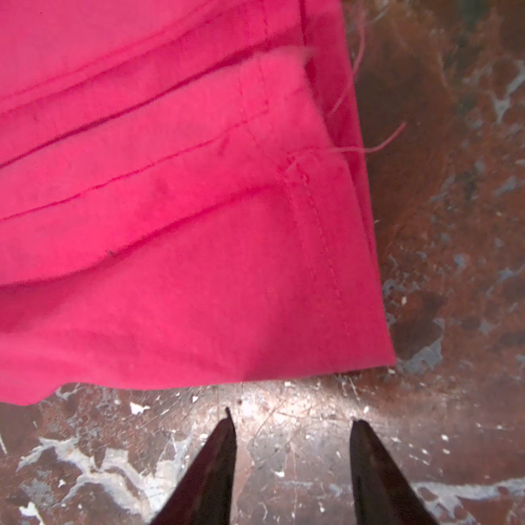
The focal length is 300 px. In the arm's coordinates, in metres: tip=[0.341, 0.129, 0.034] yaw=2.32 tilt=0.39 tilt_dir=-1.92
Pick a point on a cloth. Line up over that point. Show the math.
Cloth: at (126, 219)
Spot straight below the gripper: (297, 392)
Error right in the picture ~ -0.059 m
Error up in the picture ~ 0.063 m
Picture right, in the arm's axes = (cos(yaw), sin(yaw)) = (cos(2.32), sin(2.32)) = (-0.681, 0.732)
Picture up, in the arm's axes = (-sin(yaw), cos(yaw)) = (-0.732, -0.681)
Move = error right * picture right + error up * picture up = -0.059 * (-0.681, 0.732) + 0.063 * (-0.732, -0.681) = (-0.006, -0.086) m
New position = tip + move = (0.341, 0.129) + (-0.006, -0.086) = (0.335, 0.043) m
Distance to move = sqrt((-0.006)**2 + (-0.086)**2) = 0.086 m
Lined up to begin with (within 0.02 m)? 0.086 >= 0.02, so no
